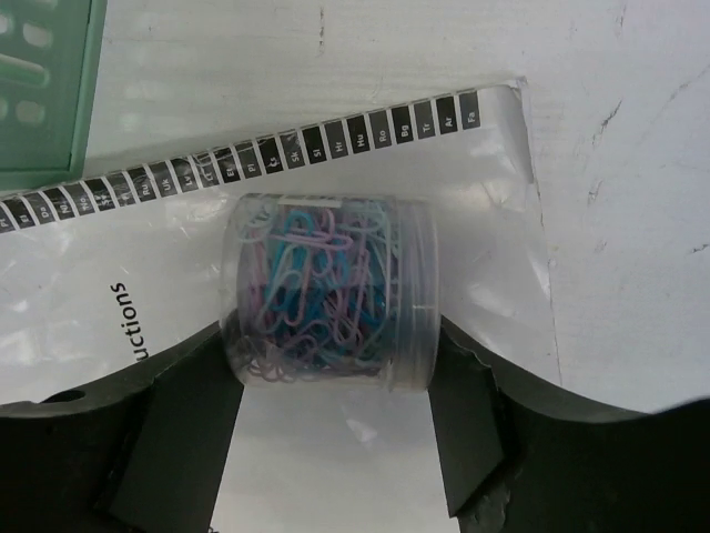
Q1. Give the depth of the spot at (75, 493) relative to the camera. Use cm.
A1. 6.1

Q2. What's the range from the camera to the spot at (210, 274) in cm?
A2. 16.3

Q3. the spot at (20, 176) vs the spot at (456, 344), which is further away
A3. spot at (20, 176)

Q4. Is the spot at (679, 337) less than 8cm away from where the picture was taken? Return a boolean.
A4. False

